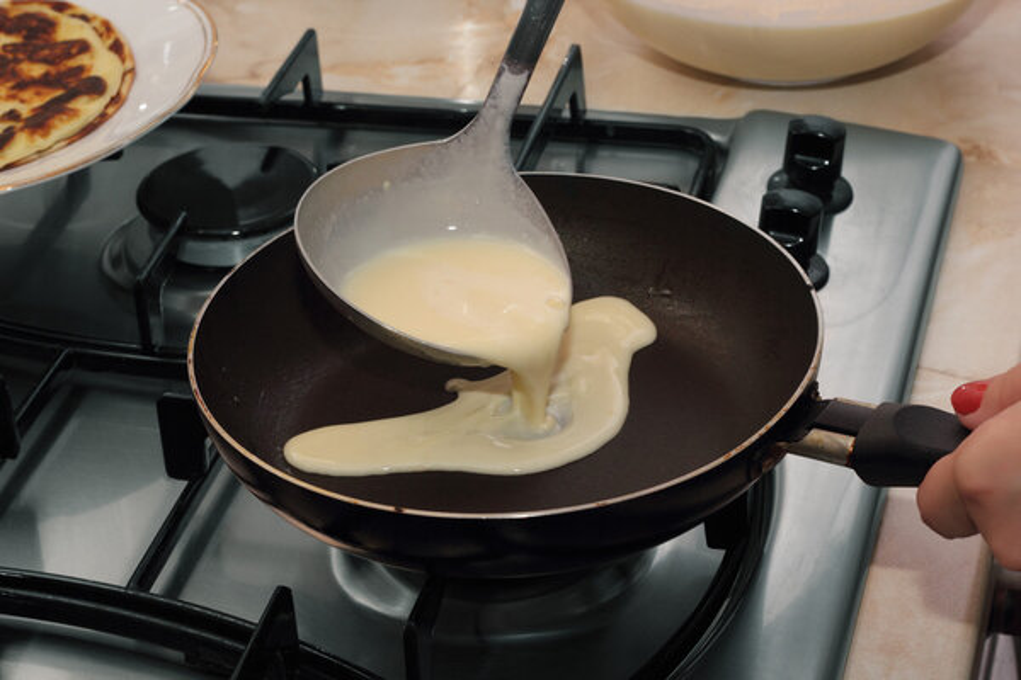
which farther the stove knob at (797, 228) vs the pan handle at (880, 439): stove knob
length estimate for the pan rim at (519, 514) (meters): 0.22
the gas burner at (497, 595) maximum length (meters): 0.11
